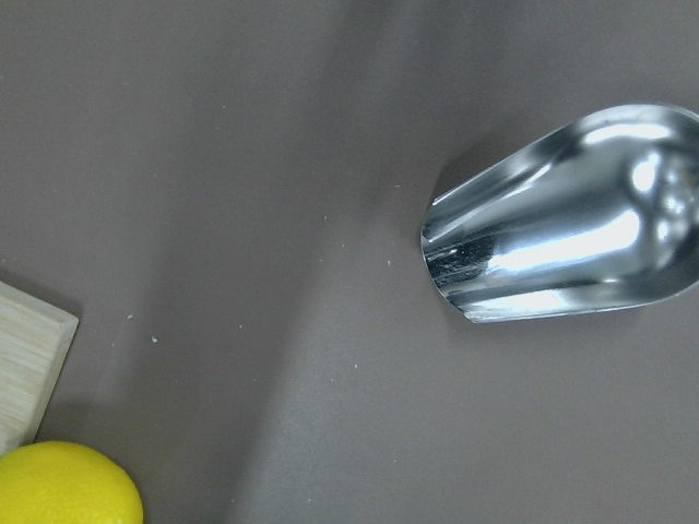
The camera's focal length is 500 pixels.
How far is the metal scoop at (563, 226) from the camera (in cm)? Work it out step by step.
True span ~ 9.7 cm
Endpoints: (554, 131), (573, 314)
Span in the image = sqrt((573 - 554)**2 + (314 - 131)**2) = 184 px
Distance from the camera = focal length * true span / span in the image = 500 * 9.7 / 184 = 26.4 cm
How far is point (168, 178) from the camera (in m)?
0.286
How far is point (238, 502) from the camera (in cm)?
30.4
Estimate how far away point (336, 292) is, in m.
0.289
